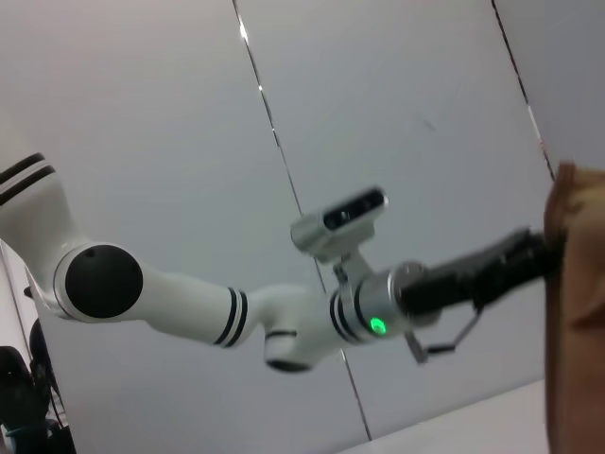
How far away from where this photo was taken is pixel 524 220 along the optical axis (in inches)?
35.31

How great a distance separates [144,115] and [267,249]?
0.266m

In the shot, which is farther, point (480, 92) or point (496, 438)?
point (480, 92)

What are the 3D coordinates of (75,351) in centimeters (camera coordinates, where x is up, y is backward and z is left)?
(-17.0, -79.9, 32.3)

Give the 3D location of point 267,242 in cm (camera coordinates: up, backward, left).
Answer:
(-2.1, -84.7, 6.1)

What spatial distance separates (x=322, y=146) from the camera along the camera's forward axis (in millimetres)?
871

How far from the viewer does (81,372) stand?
2.617ft

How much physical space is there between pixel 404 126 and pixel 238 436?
1.712 ft

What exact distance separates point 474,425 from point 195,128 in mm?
584

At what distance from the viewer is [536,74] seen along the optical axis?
0.885m

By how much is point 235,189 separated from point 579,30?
1.714 feet

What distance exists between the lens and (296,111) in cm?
87.1

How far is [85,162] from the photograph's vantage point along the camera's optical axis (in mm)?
823

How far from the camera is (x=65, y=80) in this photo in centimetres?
83.2

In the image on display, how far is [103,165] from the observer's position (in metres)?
0.826

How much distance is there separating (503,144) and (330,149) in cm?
27.5

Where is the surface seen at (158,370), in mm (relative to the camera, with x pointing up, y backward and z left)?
(-199, -808, 211)

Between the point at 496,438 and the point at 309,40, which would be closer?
the point at 496,438

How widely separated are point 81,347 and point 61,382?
0.173ft

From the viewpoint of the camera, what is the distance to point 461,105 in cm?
90.3
